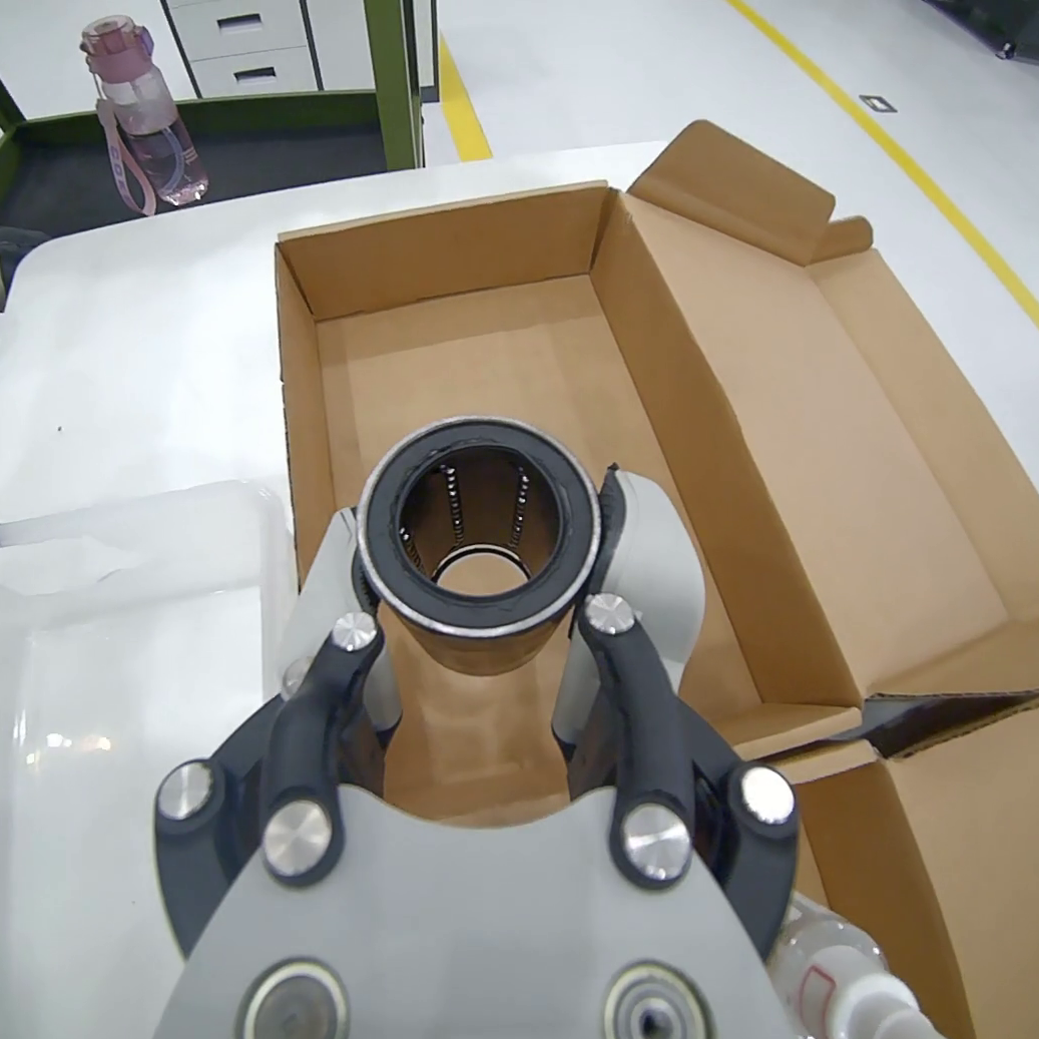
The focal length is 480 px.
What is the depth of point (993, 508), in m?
0.29
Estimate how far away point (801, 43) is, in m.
1.70
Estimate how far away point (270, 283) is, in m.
0.35
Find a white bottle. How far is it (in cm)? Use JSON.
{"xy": [836, 962], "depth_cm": 11.4}
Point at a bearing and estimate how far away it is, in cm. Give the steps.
Pixel: (480, 614)
Edge pixels: (401, 620), (560, 445)
Span in pixels = sqrt((560 - 401)**2 + (620 - 445)**2) = 236 px
True span ~ 5.2 cm
Distance = focal length * true span / span in pixels = 480 * 5.2 / 236 = 10.6 cm
